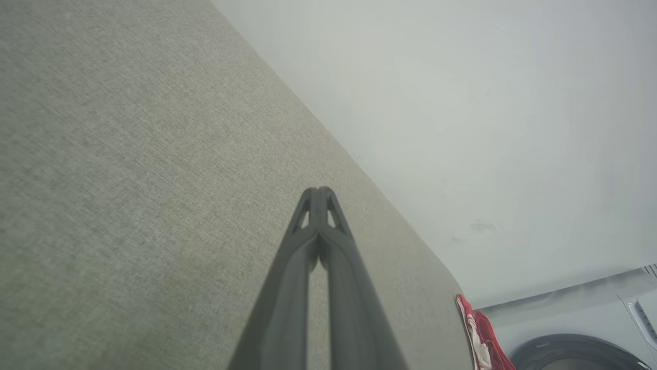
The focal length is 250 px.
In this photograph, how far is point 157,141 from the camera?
0.180m

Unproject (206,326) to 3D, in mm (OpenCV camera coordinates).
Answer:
(-78, 95, 155)

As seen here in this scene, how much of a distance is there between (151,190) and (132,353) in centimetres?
9.3

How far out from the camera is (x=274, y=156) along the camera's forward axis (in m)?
0.271

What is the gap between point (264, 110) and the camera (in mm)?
301

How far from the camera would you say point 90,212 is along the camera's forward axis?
134mm

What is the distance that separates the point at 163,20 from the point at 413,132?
22.53 inches

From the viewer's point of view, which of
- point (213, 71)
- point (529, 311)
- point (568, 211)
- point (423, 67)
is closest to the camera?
point (213, 71)

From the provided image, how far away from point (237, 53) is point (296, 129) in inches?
4.87

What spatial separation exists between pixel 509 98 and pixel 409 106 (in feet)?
0.763

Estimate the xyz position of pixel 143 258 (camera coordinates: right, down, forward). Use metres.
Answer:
(-0.110, 0.049, 0.144)

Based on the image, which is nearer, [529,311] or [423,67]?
[423,67]

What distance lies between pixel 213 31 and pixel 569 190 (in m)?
0.974

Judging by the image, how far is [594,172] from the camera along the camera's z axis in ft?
2.215

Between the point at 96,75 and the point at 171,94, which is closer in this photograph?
the point at 96,75

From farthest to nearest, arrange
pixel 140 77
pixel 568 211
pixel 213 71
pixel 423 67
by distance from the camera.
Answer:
pixel 568 211, pixel 423 67, pixel 213 71, pixel 140 77

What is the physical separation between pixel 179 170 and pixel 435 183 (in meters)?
0.714

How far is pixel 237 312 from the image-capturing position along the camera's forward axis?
17.2cm

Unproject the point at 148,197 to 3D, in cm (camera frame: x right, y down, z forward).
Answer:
(-11.7, 1.4, 15.9)

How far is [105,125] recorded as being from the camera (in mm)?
158

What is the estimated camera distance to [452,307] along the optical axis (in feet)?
1.527

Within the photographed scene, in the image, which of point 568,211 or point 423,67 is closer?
point 423,67

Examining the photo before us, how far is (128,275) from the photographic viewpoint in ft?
0.447
